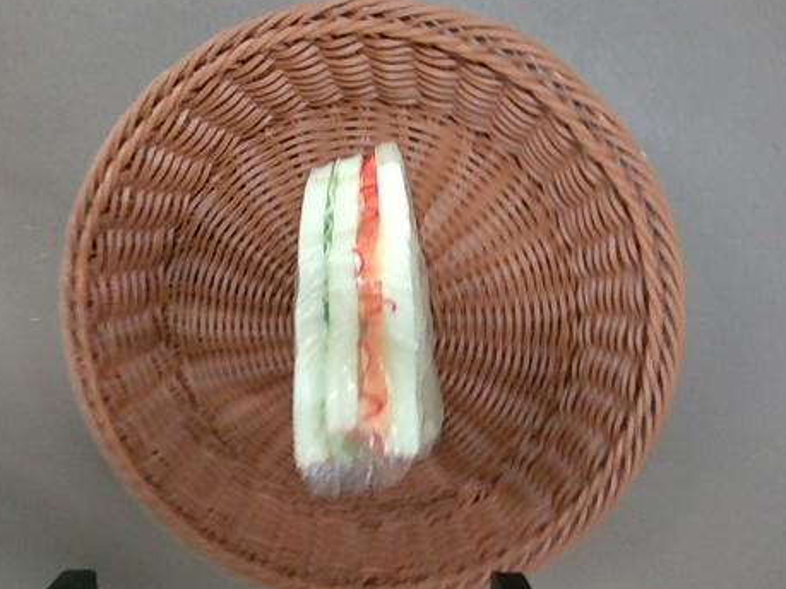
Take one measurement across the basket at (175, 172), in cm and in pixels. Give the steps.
Physical size ≈ 28.7 cm
Opposite edges: (62, 302), (682, 302)
Apparent size = 682 - 62 = 620 px
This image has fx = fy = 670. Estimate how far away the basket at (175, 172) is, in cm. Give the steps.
Distance from the camera = focal length × physical size / apparent size = 670 × 28.7 / 620 = 31.0 cm
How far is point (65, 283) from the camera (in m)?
0.321
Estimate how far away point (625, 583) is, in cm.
39.1
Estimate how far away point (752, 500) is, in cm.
36.8
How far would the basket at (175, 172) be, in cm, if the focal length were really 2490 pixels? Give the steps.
Distance from the camera = focal length × physical size / apparent size = 2490 × 28.7 / 620 = 115.3 cm
